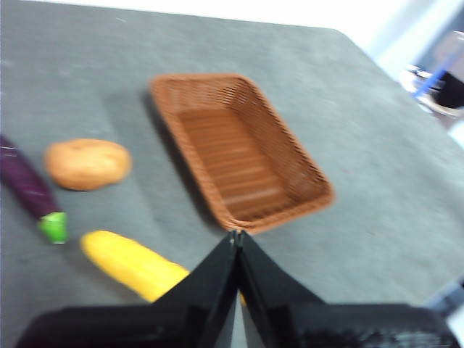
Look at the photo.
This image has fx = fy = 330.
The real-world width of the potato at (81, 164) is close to 6.2 centimeters.
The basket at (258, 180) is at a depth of 52.4 centimeters.
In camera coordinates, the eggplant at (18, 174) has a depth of 35.7 centimeters.
